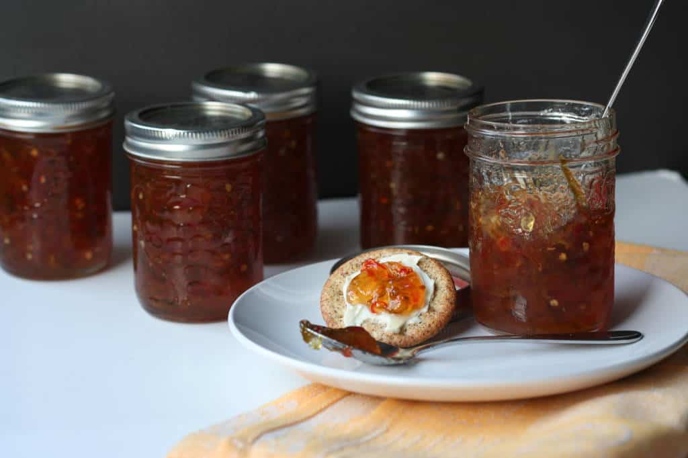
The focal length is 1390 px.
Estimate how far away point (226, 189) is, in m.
0.689
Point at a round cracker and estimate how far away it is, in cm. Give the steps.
Position in the image: (377, 330)
Endpoints: (321, 295), (455, 305)
Size in the image = sqrt((455 - 321)^2 + (305 - 295)^2) = 134 px
Physical size: about 6.2 cm
Distance from the camera = focal length * physical size / size in the image = 1390 * 6.2 / 134 = 64.3 cm
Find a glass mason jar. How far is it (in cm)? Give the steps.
Position in the image: (542, 215)
Endpoints: (540, 102), (542, 331)
Size in the image = sqrt((542 - 540)^2 + (331 - 102)^2) = 229 px
Physical size: about 10.3 cm
Distance from the camera = focal length * physical size / size in the image = 1390 * 10.3 / 229 = 62.5 cm
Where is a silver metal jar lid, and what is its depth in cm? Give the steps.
Position in the image: (194, 131)
Endpoints: (126, 133), (264, 129)
Size in the image = sqrt((264 - 126)^2 + (133 - 129)^2) = 138 px
Physical size: about 6.8 cm
Distance from the camera = focal length * physical size / size in the image = 1390 * 6.8 / 138 = 68.5 cm
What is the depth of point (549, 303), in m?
0.625
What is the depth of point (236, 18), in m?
0.875
